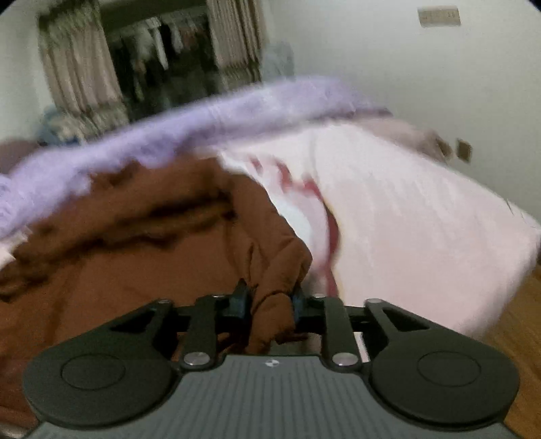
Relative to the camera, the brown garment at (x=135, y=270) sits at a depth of 24.5 centimetres.
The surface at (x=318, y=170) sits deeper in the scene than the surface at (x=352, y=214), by 11.8 centimetres.
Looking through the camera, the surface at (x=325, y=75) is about 174.7 centimetres away.
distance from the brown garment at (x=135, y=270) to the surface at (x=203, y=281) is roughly 9.2 centimetres
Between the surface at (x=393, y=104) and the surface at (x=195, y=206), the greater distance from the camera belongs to the surface at (x=393, y=104).
